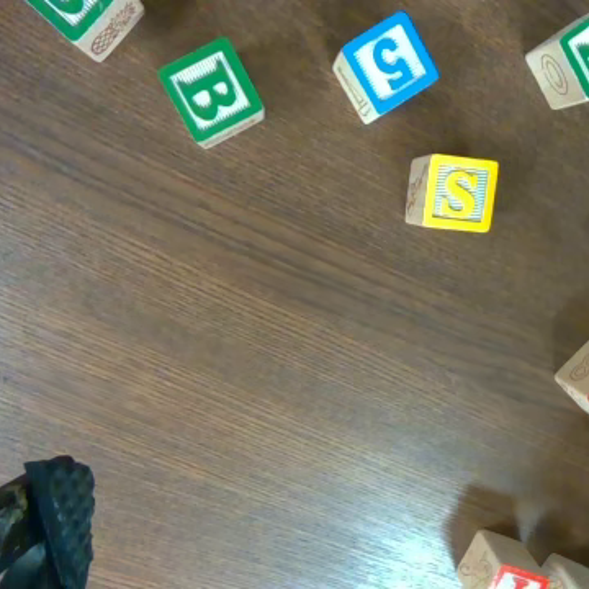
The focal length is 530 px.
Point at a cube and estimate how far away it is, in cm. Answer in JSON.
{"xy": [454, 180], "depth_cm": 22.3}
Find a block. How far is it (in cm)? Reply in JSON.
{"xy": [383, 67], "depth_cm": 21.0}
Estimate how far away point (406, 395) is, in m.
0.271
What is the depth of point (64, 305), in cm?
23.8
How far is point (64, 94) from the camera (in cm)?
22.2
